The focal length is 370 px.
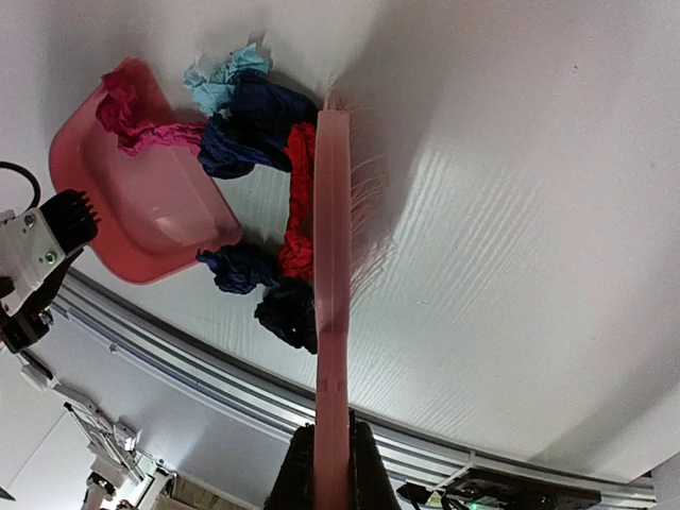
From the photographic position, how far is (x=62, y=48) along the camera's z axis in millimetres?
194

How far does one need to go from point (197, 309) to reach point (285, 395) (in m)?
0.114

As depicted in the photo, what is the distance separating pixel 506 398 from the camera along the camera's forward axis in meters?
0.255

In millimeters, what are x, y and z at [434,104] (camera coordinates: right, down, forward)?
(49, -72, 161)

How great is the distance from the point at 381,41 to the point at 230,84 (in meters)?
0.082

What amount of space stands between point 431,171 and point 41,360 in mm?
829

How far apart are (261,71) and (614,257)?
22.3 centimetres

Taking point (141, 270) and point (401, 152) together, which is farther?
point (141, 270)

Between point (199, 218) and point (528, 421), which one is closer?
point (199, 218)

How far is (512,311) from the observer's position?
0.210 m

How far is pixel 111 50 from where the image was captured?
188mm

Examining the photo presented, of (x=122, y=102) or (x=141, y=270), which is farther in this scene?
(x=141, y=270)

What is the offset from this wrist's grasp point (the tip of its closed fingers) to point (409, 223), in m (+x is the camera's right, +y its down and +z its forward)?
(0.044, -0.070, 0.107)

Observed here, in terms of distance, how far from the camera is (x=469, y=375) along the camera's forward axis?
0.252 m

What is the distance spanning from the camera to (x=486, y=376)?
0.813 ft

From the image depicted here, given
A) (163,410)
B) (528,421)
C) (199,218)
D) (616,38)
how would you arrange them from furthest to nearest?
(163,410) → (528,421) → (199,218) → (616,38)

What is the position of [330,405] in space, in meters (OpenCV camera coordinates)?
(0.000, 0.036, 0.084)

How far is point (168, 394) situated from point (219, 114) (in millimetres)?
368

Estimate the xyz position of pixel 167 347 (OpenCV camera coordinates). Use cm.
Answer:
(-17.1, 9.6, 34.4)

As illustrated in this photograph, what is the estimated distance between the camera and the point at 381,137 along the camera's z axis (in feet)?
0.582

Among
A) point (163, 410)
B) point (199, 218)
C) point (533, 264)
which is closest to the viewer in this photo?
point (533, 264)

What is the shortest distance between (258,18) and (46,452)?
198.8 cm

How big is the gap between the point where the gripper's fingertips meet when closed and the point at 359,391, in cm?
21.6

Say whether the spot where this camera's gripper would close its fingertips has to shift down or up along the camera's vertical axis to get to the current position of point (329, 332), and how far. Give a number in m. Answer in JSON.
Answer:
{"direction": "up", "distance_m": 0.031}

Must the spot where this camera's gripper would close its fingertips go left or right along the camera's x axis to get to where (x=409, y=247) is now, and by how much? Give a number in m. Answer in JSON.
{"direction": "right", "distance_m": 0.045}

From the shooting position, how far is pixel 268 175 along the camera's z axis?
209 mm

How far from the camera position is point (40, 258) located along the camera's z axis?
165mm
